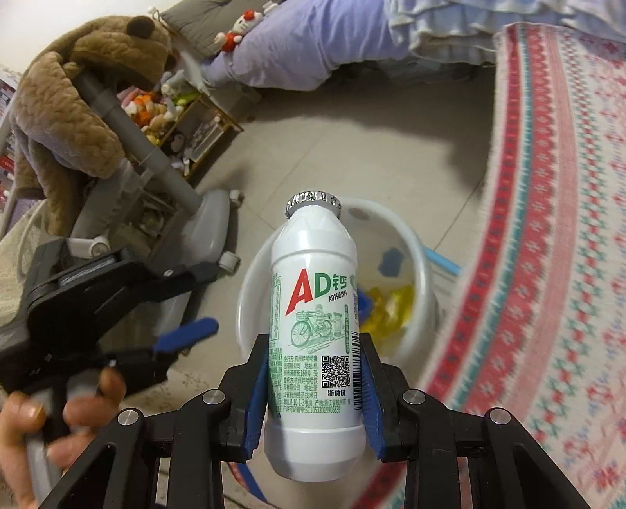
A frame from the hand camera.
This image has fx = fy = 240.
- point (308,287) depth (from camera): 99 mm
- point (282,278) depth (from camera): 106 mm
- the white AD drink bottle @ (313,321) depth estimate: 95 mm
- point (421,206) depth from viewpoint: 554 mm
- sensor-to-point (429,316) distance: 176 mm
